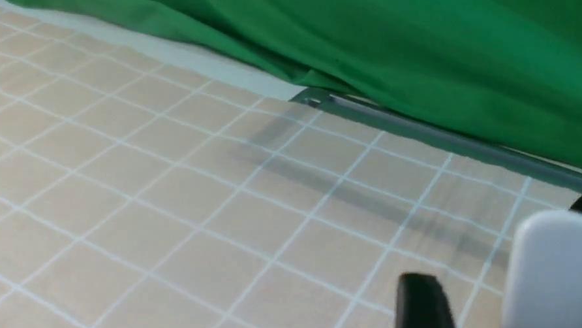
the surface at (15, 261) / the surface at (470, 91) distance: 283 millimetres
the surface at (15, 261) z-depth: 308 millimetres
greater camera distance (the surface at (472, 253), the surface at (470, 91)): the surface at (470, 91)
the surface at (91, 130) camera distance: 399 millimetres
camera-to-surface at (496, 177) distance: 354 millimetres
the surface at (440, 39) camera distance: 376 millimetres
